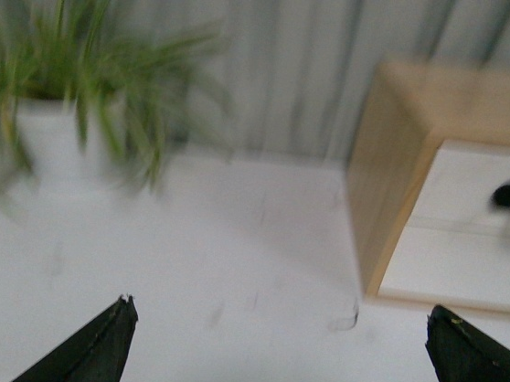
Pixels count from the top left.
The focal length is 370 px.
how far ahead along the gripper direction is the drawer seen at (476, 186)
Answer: Approx. 21.7 centimeters.
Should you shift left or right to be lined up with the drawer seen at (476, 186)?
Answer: Right.
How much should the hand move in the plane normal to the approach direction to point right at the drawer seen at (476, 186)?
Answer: 19.9 centimeters right, 6.2 centimeters down.
